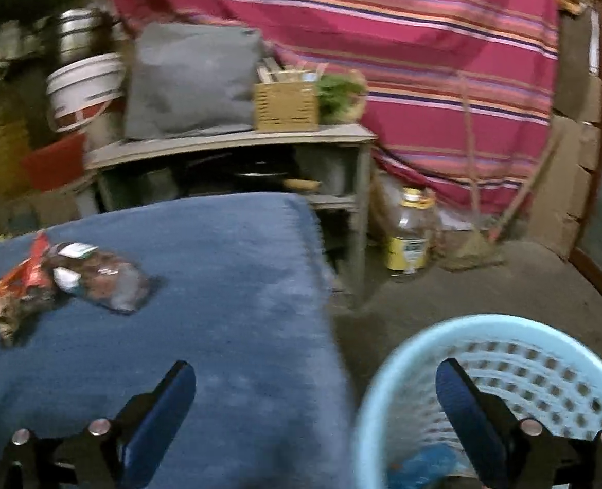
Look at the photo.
<question>How far away from the viewer does the spot at x=296, y=304 sit?</question>
<answer>The depth is 273 mm.</answer>
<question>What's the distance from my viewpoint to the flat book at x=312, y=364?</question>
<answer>The camera can't see the flat book from here.</answer>
